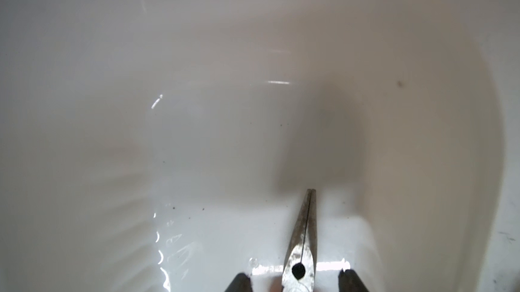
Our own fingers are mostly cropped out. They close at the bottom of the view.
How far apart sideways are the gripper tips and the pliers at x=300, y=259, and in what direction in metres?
0.005 m right
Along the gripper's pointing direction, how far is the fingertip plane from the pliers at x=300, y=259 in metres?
0.017 m
